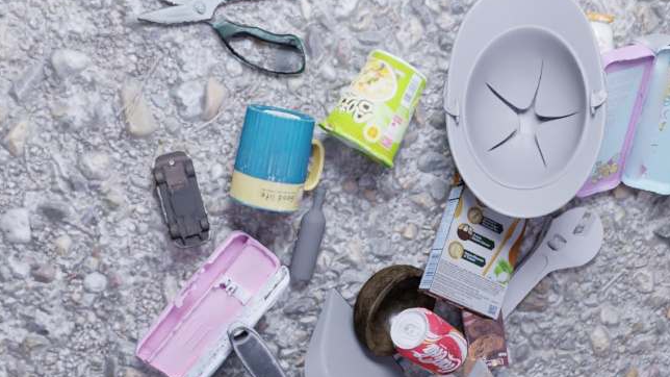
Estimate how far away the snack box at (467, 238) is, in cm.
118.1
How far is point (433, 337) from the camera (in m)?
1.15
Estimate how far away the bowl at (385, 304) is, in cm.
119.5
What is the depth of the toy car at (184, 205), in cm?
109.3
